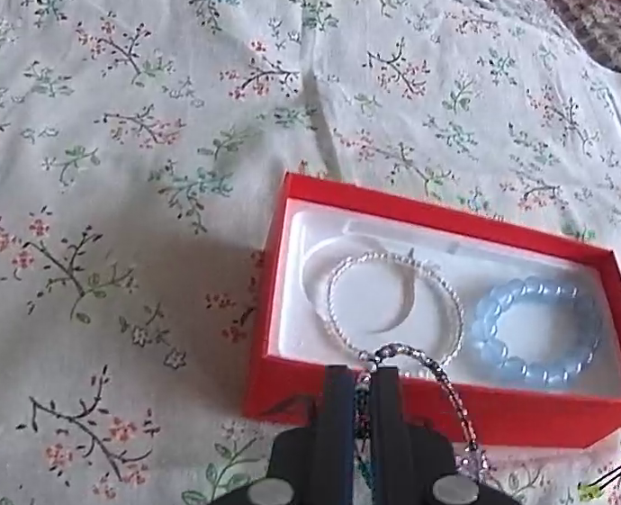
depth reading for the spot at (287, 38): 400 mm.
more distant: the spot at (577, 438) or the spot at (598, 185): The spot at (598, 185).
Euclidean the spot at (549, 29)–the spot at (385, 339): 450 mm.
camera range to the spot at (549, 29): 509 mm.
the spot at (106, 481) depth value: 190 mm.
estimated 3D distance, the spot at (106, 481) to the spot at (287, 38): 332 mm.
lens-to-spot at (385, 339) distance: 223 mm.
